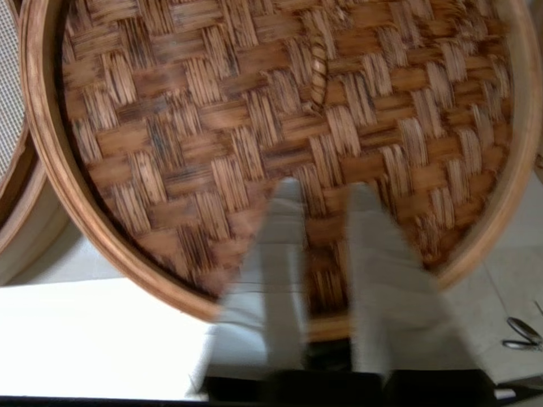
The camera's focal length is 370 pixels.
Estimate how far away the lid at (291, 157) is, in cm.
20.6
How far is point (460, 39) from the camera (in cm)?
21.0
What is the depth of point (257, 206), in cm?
18.8
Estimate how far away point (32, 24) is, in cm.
16.9
